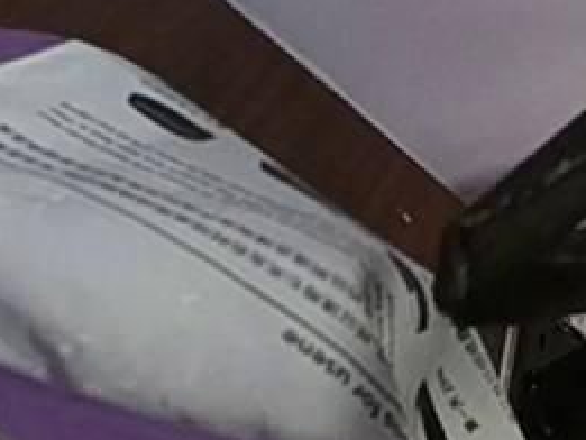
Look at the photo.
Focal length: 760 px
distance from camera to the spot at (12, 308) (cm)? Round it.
Approximately 8 cm.
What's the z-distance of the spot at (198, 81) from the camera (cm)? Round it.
Approximately 48 cm.
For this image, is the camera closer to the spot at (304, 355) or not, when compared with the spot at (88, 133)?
Yes.
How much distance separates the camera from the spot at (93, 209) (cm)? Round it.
Approximately 10 cm.
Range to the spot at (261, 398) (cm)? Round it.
Approximately 9 cm.
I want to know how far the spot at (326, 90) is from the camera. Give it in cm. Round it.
Approximately 56 cm.
